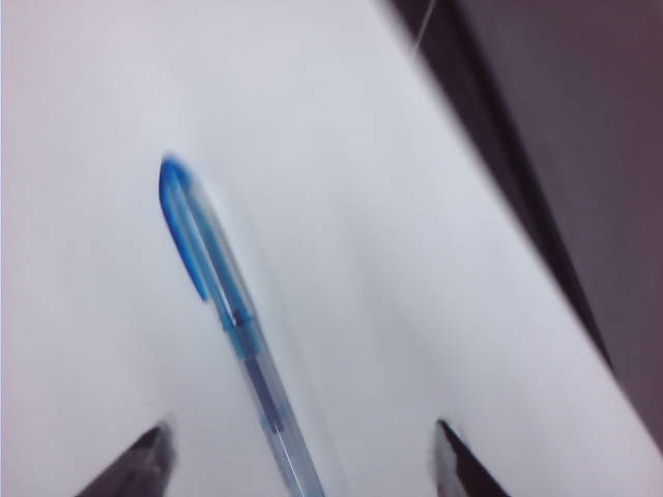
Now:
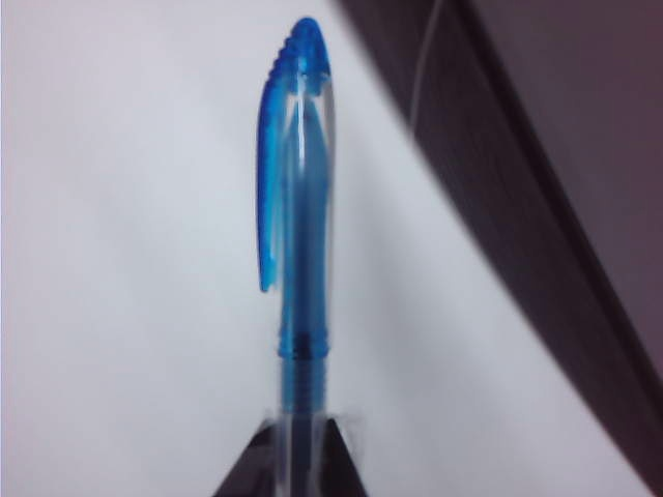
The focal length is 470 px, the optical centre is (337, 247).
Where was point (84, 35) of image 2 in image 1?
out of view
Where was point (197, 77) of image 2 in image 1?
out of view
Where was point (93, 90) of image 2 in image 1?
out of view
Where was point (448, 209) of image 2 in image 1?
[447, 123]
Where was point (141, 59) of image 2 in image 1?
out of view
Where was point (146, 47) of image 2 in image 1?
out of view
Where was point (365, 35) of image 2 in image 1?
out of view
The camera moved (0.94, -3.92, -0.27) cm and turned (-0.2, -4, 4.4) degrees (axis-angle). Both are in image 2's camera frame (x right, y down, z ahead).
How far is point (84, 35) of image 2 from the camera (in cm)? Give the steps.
In image 1: out of view, so can't triangulate
Estimated depth ≈ 18.7 cm
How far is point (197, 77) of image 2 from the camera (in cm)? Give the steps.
In image 1: out of view, so can't triangulate
Estimated depth ≈ 18.8 cm
